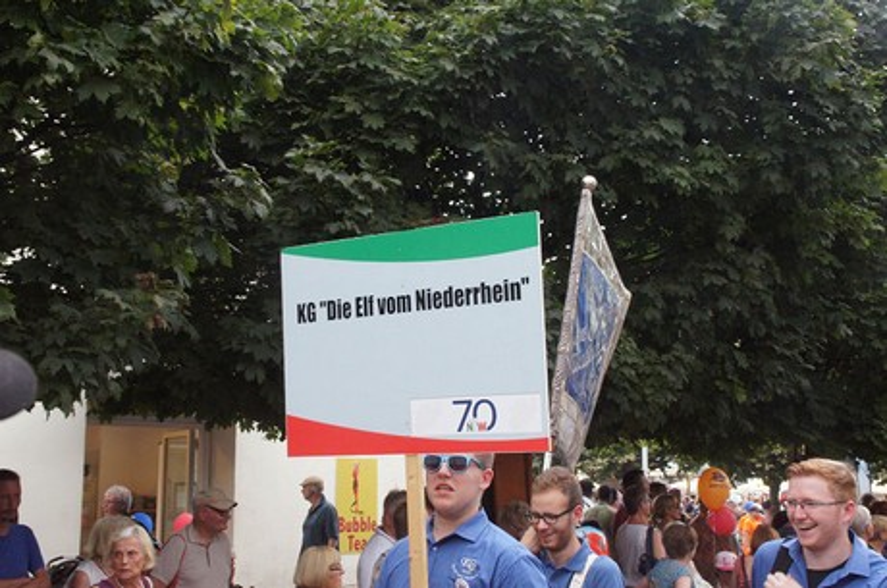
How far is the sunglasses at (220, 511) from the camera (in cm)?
720.0
